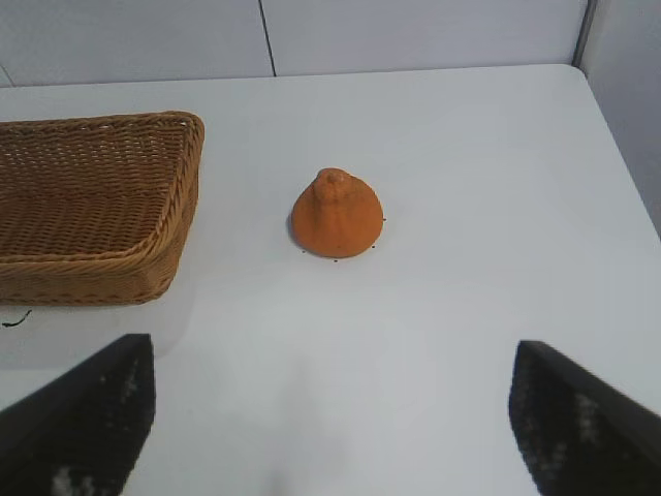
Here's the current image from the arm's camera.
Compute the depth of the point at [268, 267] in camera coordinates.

approximately 47.5 cm

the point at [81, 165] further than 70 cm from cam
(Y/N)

N

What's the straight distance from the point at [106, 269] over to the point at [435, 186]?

approximately 31.3 cm

